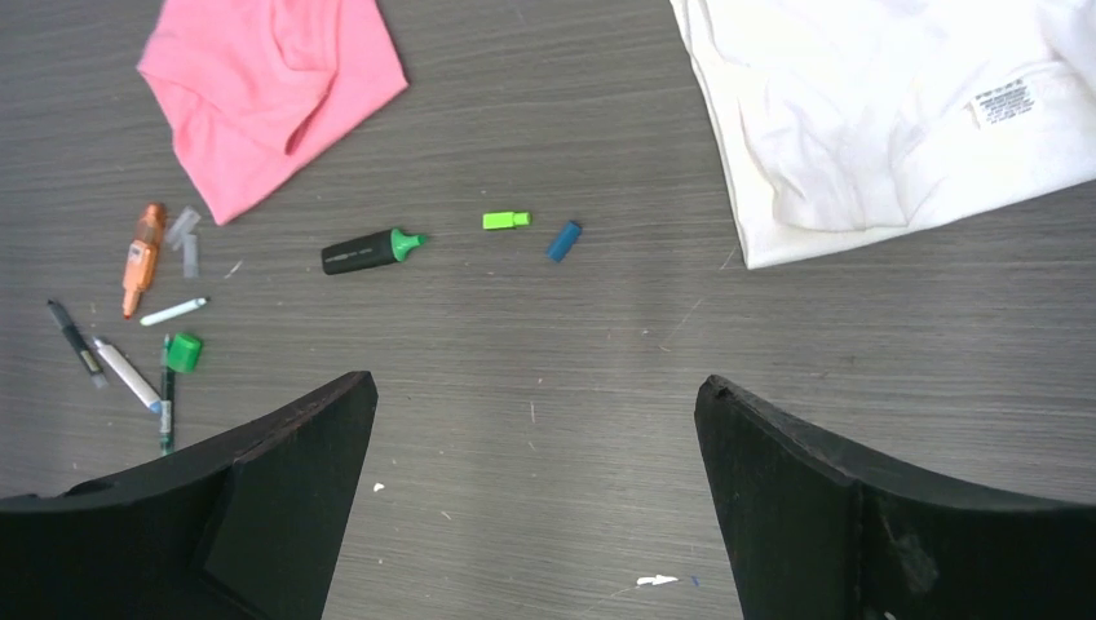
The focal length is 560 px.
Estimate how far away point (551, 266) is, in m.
0.423
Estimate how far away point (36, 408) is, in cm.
59.5
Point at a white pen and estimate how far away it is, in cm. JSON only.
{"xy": [127, 373], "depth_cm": 54.4}
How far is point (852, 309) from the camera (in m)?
0.363
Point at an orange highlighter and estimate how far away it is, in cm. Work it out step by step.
Pixel: (150, 225)
Endpoints: (128, 318), (155, 203)
Span in the image = sqrt((155 - 128)^2 + (318 - 203)^2) = 118 px
Real span: about 11.7 cm
Depth = focal length * real span / span in the image = 560 * 11.7 / 118 = 55.5 cm
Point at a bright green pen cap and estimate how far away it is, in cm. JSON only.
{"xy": [405, 244], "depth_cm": 44.3}
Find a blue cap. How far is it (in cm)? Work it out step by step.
Pixel: (569, 235)
Endpoints: (552, 258), (577, 224)
Span in the image = sqrt((577 - 552)^2 + (258 - 224)^2) = 42 px
Real span: about 3.0 cm
Depth = focal length * real span / span in the image = 560 * 3.0 / 42 = 40.0 cm
